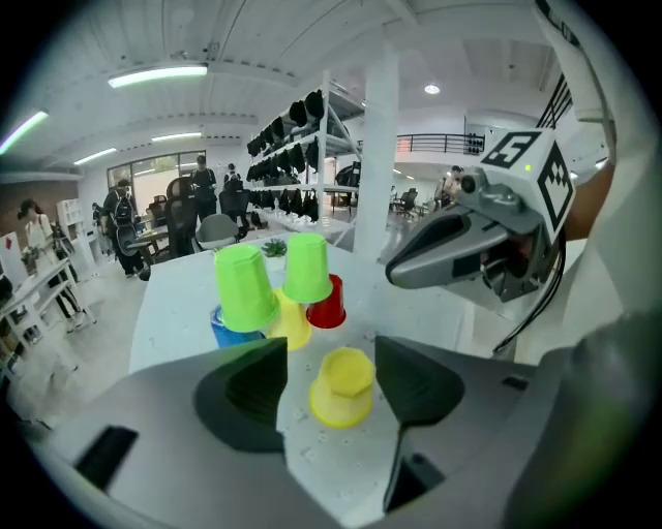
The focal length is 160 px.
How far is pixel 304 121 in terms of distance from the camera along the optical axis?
1.079 m

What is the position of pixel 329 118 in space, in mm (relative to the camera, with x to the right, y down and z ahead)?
(-23, -1218, 1031)

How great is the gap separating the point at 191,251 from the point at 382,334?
5.048 ft

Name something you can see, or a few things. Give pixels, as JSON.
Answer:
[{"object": "loose yellow cup", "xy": [340, 389]}]

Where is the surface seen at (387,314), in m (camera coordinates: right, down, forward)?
(0.109, 0.103, 0.290)

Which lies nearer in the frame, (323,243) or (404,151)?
(323,243)

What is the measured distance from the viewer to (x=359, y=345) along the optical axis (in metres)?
0.225

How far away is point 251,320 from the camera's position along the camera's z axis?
145 millimetres

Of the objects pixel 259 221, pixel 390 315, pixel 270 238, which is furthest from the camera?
pixel 259 221

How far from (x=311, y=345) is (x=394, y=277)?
169mm

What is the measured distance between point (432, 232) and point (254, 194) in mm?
2666

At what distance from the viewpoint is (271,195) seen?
1.848 metres

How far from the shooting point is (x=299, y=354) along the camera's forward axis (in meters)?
0.205

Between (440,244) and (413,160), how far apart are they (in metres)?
7.377

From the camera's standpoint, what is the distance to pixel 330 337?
23.8cm

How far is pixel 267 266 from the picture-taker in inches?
16.93

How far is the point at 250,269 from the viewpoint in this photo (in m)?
0.135

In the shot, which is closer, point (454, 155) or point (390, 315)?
point (390, 315)
